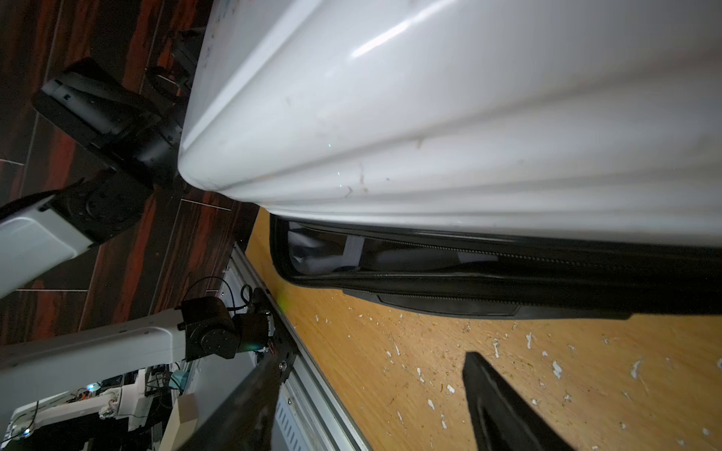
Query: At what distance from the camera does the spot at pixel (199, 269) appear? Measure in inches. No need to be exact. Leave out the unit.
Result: 28
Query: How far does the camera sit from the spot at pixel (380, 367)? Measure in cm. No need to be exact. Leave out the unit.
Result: 32
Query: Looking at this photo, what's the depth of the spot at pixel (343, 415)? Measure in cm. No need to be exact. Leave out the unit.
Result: 34
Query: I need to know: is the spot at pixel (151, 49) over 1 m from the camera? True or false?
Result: False
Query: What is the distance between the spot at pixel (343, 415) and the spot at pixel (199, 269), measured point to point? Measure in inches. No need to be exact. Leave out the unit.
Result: 22
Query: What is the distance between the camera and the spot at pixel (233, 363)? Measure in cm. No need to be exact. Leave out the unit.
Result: 59
